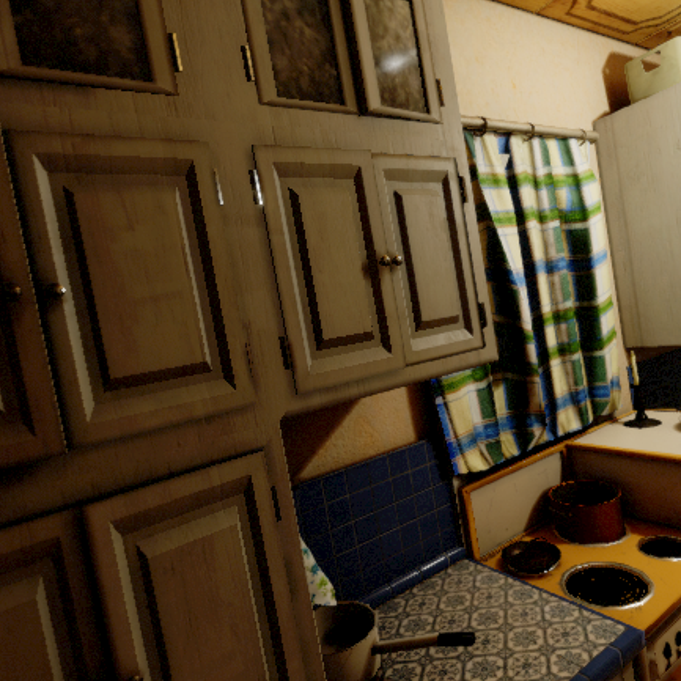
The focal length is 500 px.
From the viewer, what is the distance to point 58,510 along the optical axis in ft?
2.56

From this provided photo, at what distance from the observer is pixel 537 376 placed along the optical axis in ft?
6.14

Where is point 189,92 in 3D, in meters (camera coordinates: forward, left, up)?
(0.92, 0.26, 0.44)

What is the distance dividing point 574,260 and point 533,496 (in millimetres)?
1033

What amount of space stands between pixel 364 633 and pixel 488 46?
2202mm

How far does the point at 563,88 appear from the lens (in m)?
2.29

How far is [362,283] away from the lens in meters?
1.06

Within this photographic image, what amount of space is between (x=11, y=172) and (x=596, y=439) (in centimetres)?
211

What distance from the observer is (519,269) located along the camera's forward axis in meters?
1.88

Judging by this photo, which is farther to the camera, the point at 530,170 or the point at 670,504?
the point at 530,170

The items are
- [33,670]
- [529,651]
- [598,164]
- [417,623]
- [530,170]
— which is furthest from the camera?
[598,164]

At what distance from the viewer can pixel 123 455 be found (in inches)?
32.6

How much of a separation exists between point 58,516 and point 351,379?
54 centimetres

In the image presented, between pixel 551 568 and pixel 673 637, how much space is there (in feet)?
1.24

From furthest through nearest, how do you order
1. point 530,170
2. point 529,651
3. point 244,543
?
1. point 530,170
2. point 529,651
3. point 244,543

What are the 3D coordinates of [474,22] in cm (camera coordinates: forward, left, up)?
(202, -55, 128)

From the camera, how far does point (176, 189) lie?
90 cm

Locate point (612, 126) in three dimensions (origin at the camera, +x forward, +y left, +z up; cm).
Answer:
(231, -130, 101)

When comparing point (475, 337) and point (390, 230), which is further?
point (475, 337)

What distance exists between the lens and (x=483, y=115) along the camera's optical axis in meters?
2.01

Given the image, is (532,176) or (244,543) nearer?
(244,543)

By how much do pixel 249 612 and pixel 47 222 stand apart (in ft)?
2.36

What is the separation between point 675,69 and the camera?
2156 mm
